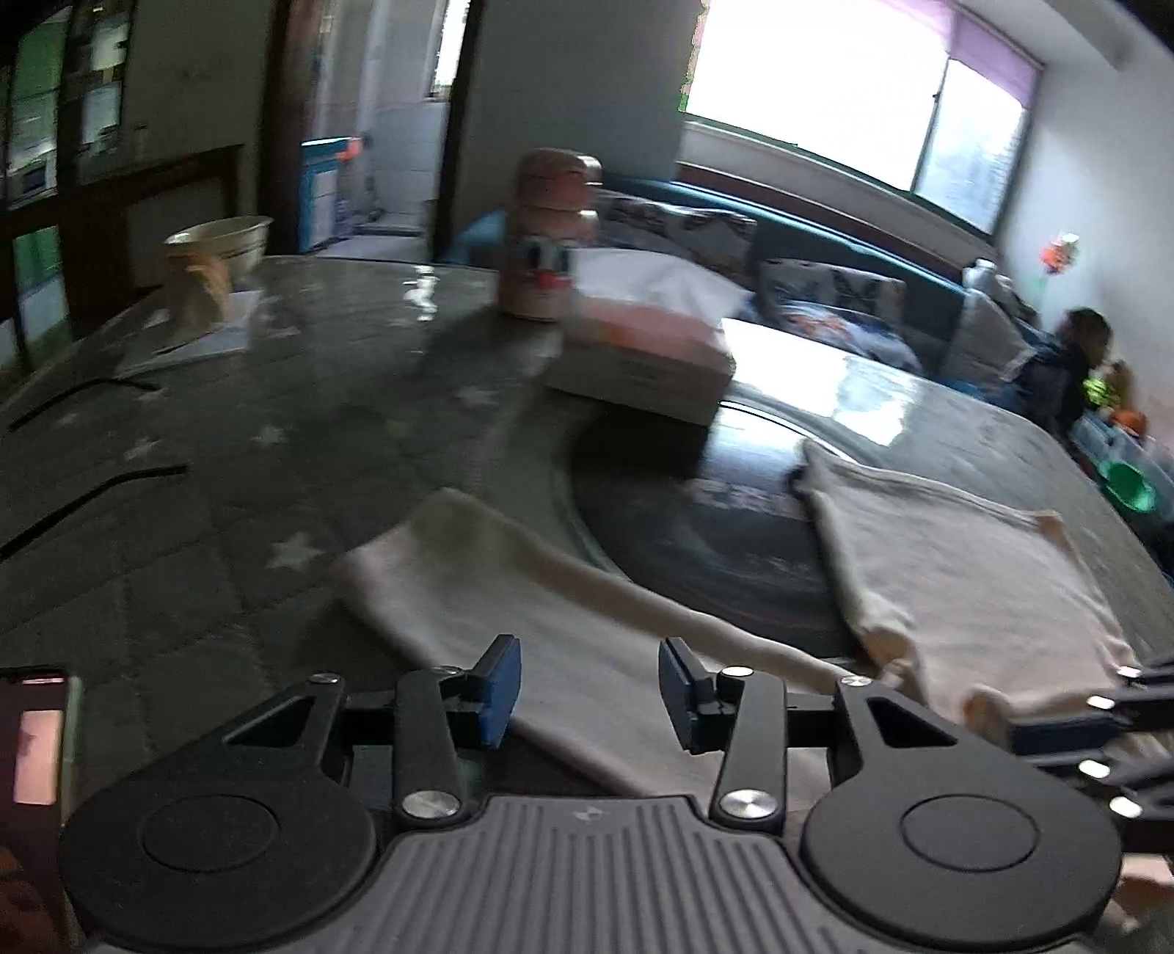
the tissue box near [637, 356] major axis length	0.112 m
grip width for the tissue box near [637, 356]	0.069 m
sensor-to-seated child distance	1.266 m
